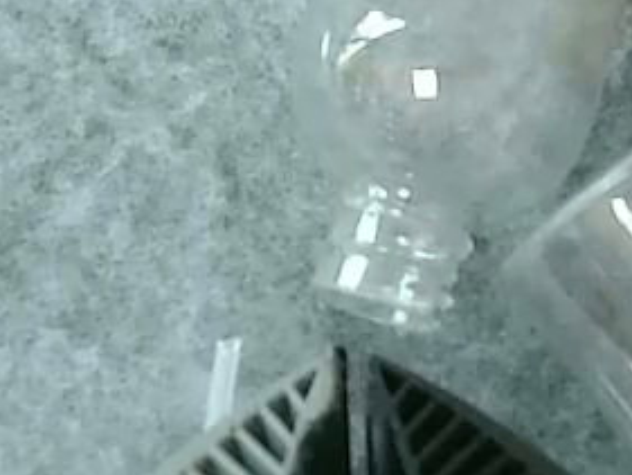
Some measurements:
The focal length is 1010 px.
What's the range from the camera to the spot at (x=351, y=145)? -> 15.9 cm
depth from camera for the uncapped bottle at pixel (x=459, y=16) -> 16.3 cm
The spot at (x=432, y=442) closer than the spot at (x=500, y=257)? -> yes
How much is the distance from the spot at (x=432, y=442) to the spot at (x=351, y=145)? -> 5.8 cm
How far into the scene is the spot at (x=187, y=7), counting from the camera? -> 17.6 cm
